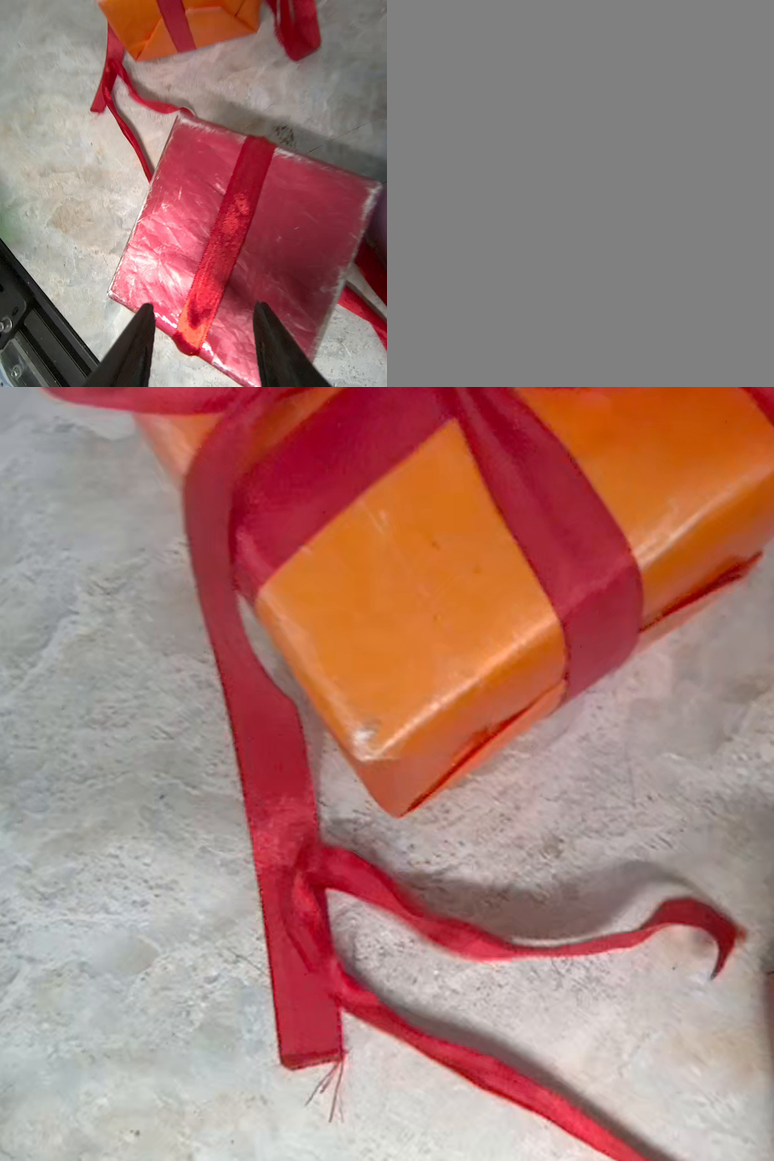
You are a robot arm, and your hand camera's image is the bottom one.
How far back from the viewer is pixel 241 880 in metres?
0.258

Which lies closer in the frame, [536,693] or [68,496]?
[536,693]

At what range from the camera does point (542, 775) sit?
0.813ft

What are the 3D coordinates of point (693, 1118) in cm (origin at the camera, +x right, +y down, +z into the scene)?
(8.9, 9.4, 22.5)

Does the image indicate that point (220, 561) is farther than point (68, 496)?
No

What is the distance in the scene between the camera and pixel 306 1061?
9.65 inches

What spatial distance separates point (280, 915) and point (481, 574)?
4.76 inches

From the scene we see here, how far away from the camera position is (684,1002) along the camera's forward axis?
0.231m

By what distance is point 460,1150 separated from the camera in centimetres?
23.5

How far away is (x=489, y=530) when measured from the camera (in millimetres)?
176

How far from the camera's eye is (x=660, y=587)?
18.0 centimetres

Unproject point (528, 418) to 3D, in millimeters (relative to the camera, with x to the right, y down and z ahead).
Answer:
(30, -68, 177)

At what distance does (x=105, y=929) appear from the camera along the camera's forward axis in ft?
0.862

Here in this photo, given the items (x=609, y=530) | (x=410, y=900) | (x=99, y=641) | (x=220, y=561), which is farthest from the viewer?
(x=99, y=641)

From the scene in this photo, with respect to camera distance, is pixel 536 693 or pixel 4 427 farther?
pixel 4 427

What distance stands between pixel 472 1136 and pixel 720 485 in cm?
17.3

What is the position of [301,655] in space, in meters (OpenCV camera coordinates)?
(-0.016, -0.022, 0.181)

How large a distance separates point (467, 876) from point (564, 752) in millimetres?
46

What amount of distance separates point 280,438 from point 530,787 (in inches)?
4.44

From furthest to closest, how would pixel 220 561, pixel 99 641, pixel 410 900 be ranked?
pixel 99 641
pixel 410 900
pixel 220 561

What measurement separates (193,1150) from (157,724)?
120 millimetres

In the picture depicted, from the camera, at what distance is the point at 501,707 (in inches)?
7.47

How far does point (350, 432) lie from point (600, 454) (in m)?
0.052
